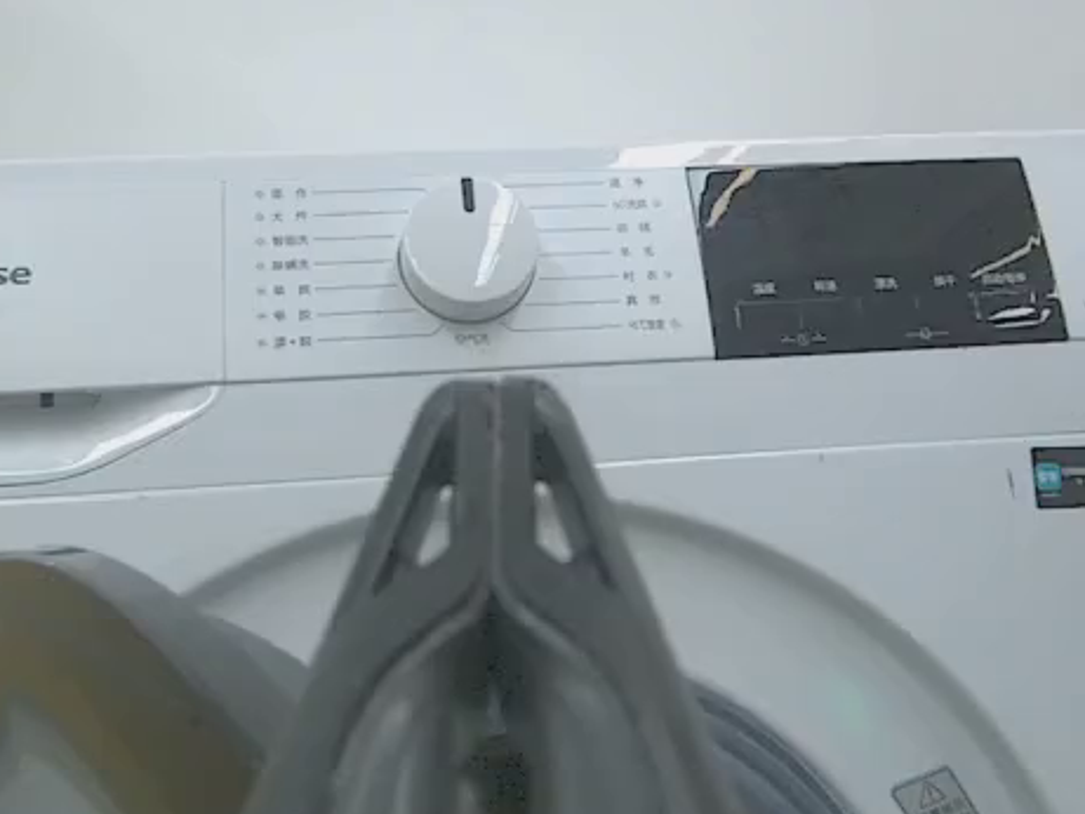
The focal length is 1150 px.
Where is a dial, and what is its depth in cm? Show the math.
Position in the image: (467, 250)
Opposite edges: (406, 219), (532, 282)
Apparent size = √((532 − 406)² + (282 − 219)²) = 141 px
True size ≈ 5.7 cm
Distance = focal length × true size ÷ apparent size = 1150 × 5.7 ÷ 141 = 46.5 cm
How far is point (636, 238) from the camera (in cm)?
49.2
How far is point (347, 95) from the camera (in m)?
0.917
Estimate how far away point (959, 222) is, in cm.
50.5
